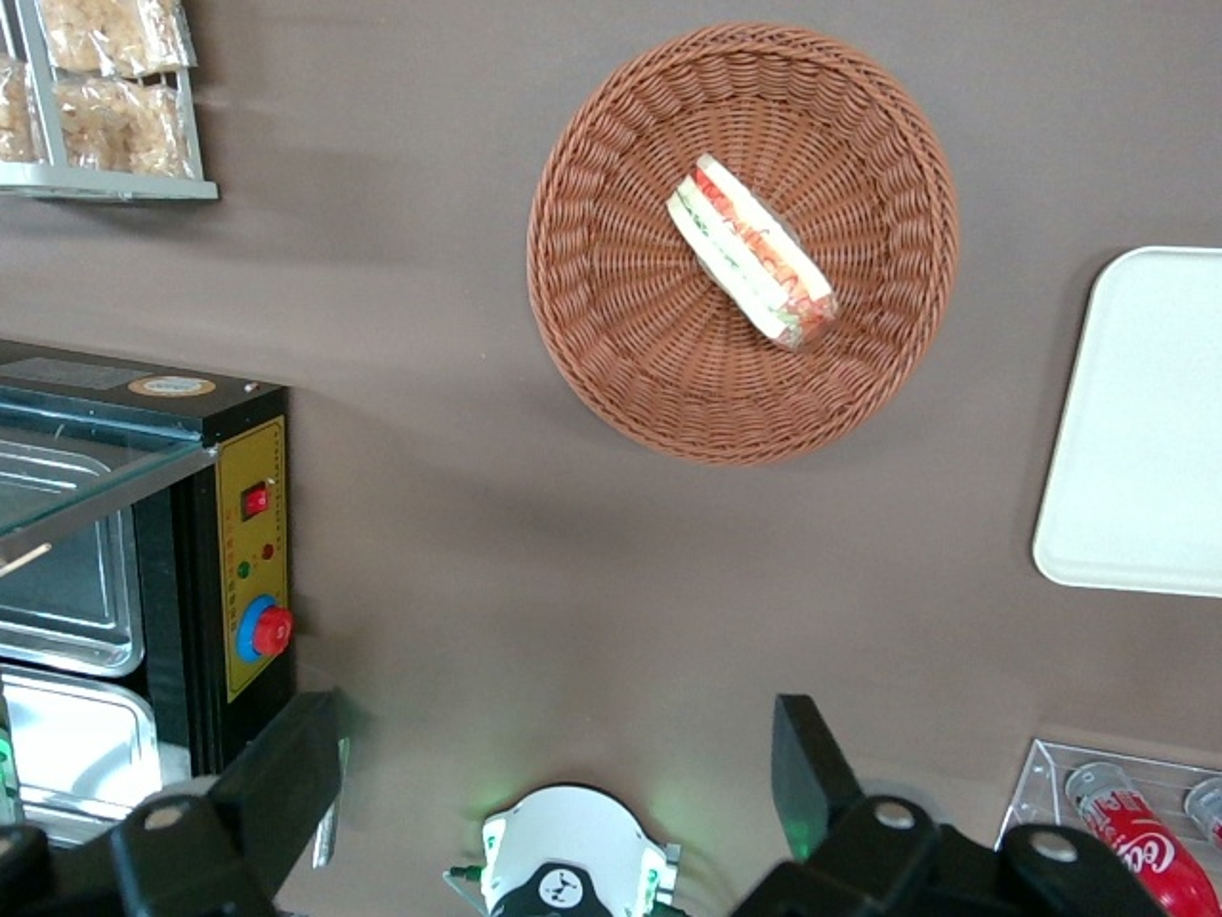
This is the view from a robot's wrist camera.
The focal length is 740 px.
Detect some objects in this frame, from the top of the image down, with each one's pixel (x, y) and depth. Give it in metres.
1. bread package: [105, 123]; 0.541 m
2. wrapped sandwich: [745, 249]; 0.473 m
3. round wicker basket: [623, 308]; 0.575 m
4. white tray: [1133, 495]; 0.580 m
5. silver metal tray: [75, 606]; 0.618 m
6. black toaster oven: [146, 619]; 0.587 m
7. silver metal tray: [86, 751]; 0.660 m
8. red soda can: [1108, 803]; 0.631 m

